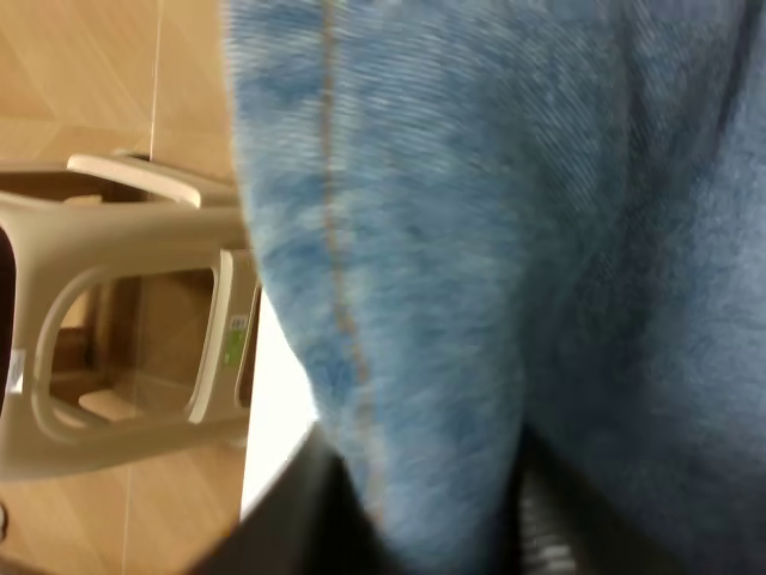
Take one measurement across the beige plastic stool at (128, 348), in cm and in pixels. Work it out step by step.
True span ≈ 30.9 cm
Opposite edges: (128, 158), (128, 460)
Span in the image = 460 − 158 = 302 px
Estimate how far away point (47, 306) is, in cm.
58.7
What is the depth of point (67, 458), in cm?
65.6
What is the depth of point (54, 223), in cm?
58.8
